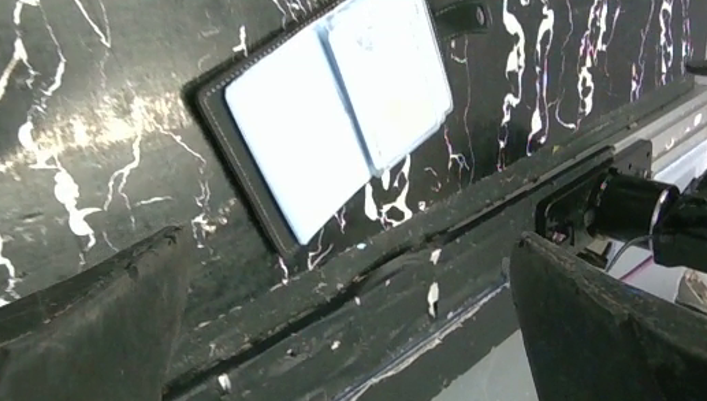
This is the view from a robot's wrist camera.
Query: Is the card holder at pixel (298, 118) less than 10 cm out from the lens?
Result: No
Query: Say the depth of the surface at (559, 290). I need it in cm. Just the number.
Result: 11.5
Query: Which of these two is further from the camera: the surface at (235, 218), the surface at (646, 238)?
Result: surface at (646, 238)
